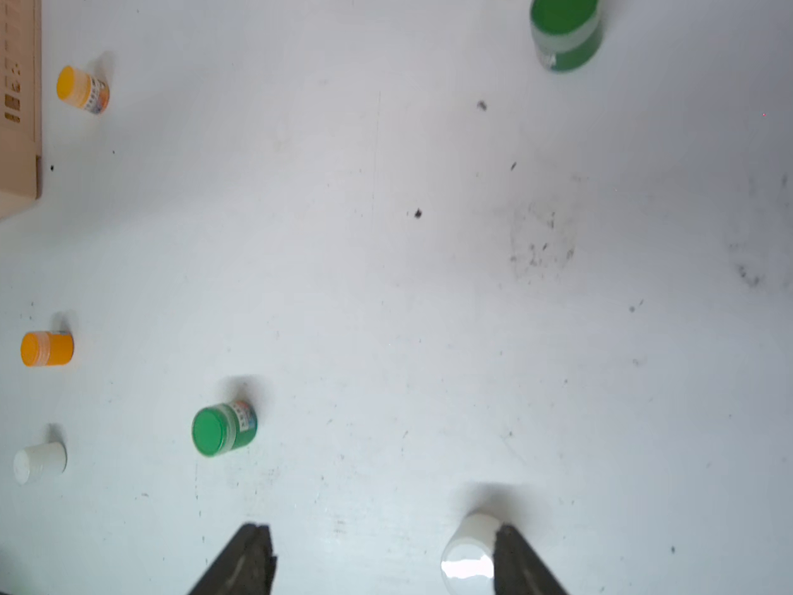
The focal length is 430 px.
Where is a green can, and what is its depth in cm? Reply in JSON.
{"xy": [223, 425], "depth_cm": 29.7}
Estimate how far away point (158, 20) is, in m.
0.407
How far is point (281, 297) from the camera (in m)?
0.319
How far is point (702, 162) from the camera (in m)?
0.205
